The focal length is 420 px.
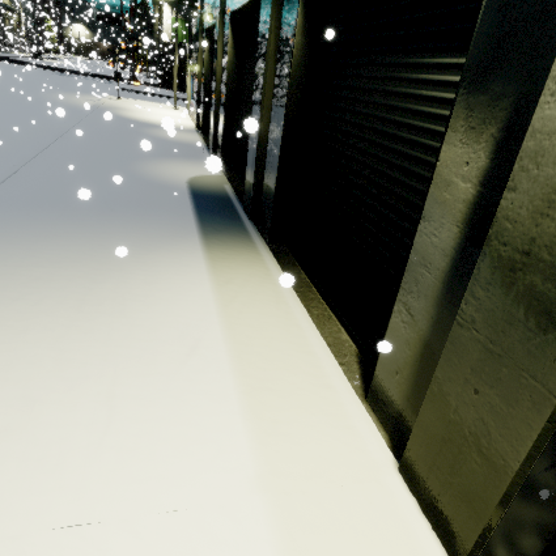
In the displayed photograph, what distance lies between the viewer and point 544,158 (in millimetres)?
2203

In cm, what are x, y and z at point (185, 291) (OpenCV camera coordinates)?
(-127, 23, 597)

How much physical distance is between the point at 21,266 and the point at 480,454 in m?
6.05

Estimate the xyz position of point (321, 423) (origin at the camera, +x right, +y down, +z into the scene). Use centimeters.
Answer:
(42, 139, 379)

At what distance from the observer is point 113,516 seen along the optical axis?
2750 mm

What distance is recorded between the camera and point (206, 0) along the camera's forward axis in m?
21.1

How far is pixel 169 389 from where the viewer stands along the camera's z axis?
4007 millimetres

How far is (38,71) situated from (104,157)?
44458 mm

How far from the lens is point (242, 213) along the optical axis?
9992 mm

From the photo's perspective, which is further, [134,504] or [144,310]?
[144,310]

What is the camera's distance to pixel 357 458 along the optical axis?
135 inches

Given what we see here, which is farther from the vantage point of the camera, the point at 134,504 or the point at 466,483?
the point at 134,504

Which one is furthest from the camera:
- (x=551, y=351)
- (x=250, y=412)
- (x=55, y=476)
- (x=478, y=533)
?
(x=250, y=412)

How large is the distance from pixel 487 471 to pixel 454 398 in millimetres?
510

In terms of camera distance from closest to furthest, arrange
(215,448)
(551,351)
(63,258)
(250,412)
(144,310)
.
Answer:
1. (551,351)
2. (215,448)
3. (250,412)
4. (144,310)
5. (63,258)

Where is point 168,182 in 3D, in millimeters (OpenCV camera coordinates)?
(-2836, -2420, 11677)

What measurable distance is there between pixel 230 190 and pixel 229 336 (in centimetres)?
762

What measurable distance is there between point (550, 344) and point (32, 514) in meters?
3.32

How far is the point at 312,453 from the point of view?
136 inches

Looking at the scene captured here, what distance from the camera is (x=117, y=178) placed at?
347 inches

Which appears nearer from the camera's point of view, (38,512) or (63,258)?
(38,512)

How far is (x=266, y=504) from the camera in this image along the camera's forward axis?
9.63 feet

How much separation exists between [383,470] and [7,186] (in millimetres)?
9330
